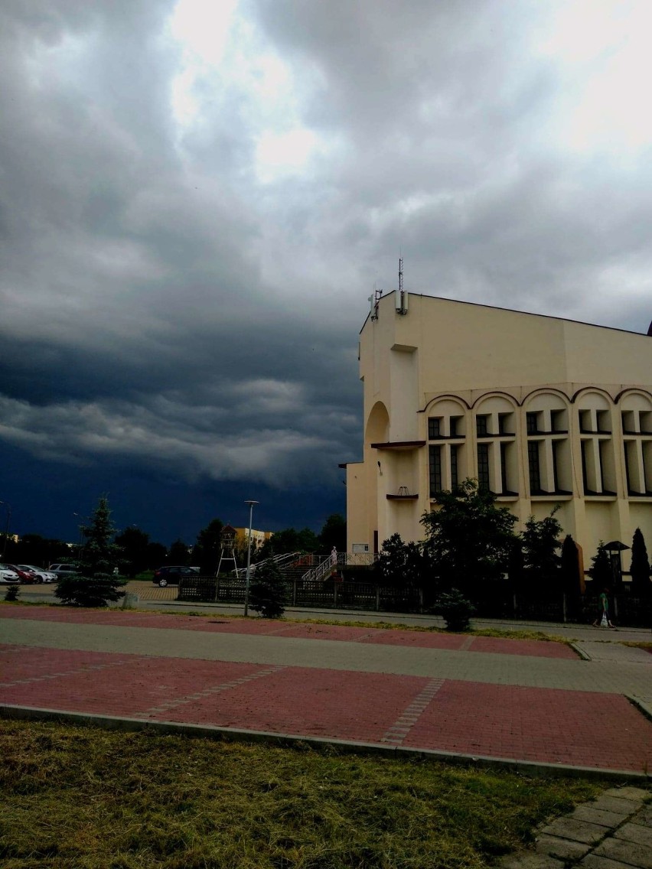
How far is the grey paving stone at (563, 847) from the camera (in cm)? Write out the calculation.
Opposite edges: (535, 842), (585, 854)
Actual span: about 31.6 cm
Apparent span = sqrt((585 - 535)^2 + (854 - 842)^2) = 51 px
Focal length: about 620 px
Distance from the camera = focal length * actual span / apparent span = 620 * 31.6 / 51 = 384.2 cm
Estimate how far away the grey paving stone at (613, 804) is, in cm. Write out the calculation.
Opposite edges: (595, 799), (639, 807)
Actual span: about 32.8 cm
Apparent span = sqrt((639 - 595)^2 + (807 - 799)^2) = 45 px
Distance from the camera = focal length * actual span / apparent span = 620 * 32.8 / 45 = 451.9 cm
